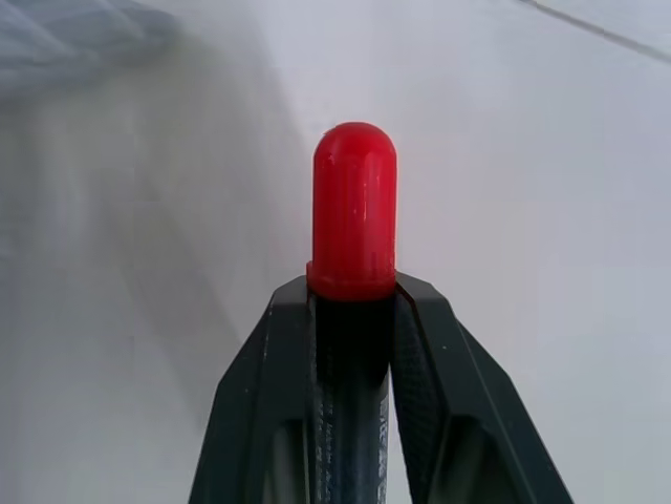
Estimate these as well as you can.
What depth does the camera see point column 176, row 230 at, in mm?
Approximately 166 mm.
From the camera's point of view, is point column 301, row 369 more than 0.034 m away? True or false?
True.
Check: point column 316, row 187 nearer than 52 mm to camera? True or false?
False.
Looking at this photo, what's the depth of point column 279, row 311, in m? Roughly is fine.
Approximately 0.07 m.
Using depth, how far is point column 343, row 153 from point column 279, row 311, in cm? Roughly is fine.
Approximately 3 cm.
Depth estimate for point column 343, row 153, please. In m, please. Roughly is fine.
Approximately 0.08 m.
